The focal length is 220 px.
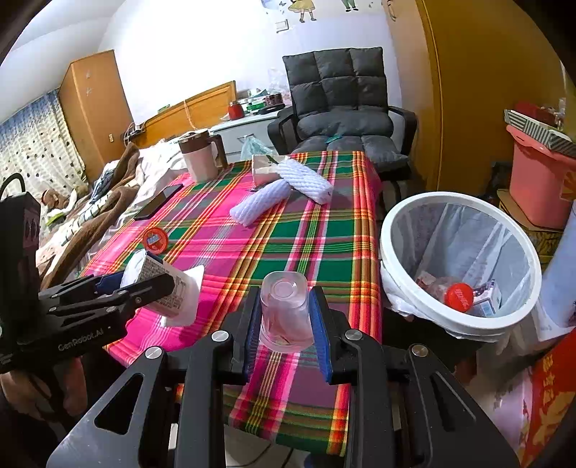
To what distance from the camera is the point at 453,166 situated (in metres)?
0.463

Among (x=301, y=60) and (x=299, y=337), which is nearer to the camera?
(x=299, y=337)

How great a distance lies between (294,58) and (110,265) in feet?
3.076

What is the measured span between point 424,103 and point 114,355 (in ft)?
2.971

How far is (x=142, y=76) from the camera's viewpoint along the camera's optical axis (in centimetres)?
136.0

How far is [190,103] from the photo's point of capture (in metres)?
1.354

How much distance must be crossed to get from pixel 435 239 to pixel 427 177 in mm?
383

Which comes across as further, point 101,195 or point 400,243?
point 101,195

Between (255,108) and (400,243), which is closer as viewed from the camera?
(400,243)

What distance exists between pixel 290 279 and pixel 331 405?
0.105 meters

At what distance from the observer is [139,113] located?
1661mm

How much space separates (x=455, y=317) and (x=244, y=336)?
0.585ft

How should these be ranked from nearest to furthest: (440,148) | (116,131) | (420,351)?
(420,351), (440,148), (116,131)

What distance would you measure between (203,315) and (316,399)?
5.76 inches

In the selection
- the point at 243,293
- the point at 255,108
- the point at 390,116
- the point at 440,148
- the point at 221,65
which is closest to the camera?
the point at 243,293

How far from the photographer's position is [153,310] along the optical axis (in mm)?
163

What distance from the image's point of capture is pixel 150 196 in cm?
81.7

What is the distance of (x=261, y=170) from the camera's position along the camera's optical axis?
0.408m

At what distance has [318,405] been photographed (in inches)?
5.03

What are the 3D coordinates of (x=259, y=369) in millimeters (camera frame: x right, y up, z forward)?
(-19, -109, 162)

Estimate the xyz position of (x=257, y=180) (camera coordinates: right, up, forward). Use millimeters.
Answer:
(-48, 112, 415)

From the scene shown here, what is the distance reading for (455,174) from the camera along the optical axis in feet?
1.548

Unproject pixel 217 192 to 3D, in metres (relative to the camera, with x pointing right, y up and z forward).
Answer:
(-0.146, 0.105, 0.476)
